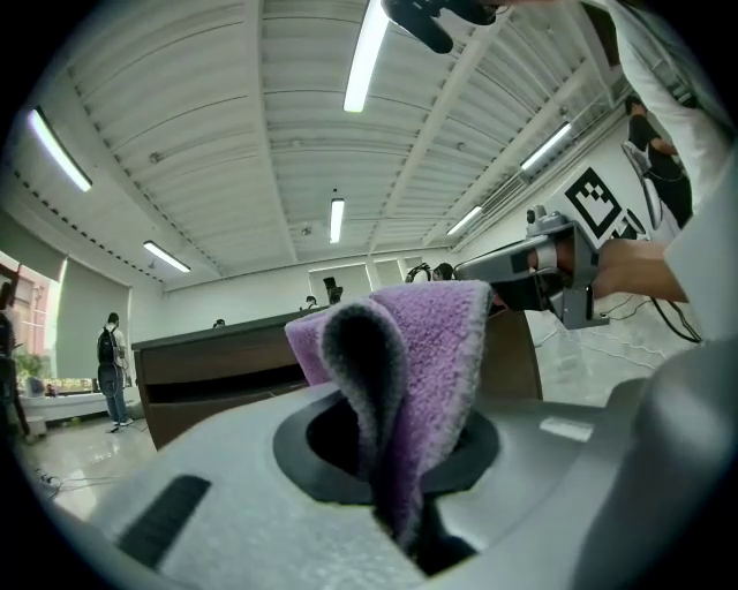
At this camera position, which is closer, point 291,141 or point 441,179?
point 291,141

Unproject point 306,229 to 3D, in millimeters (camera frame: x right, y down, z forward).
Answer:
(-1155, -1017, 2756)

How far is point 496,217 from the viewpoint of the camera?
389.7 cm

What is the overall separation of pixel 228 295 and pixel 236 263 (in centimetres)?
79.4

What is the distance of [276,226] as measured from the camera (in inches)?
112.32

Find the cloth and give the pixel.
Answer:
[421,379]

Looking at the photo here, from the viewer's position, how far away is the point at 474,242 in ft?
16.60

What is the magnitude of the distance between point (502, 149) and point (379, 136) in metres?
2.27

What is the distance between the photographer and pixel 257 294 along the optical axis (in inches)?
145.75

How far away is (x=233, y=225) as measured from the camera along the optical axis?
2415 mm

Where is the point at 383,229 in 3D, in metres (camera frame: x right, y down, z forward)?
(0.197, -1.368, 3.848)

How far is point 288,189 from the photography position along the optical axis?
7.274 ft

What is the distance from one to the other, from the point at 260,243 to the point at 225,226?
2.740 feet

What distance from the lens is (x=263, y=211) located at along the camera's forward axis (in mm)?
2426

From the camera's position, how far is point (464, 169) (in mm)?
2632

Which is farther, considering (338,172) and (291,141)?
(338,172)

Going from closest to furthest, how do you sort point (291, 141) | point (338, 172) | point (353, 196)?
1. point (291, 141)
2. point (338, 172)
3. point (353, 196)

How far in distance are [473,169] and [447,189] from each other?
636 millimetres
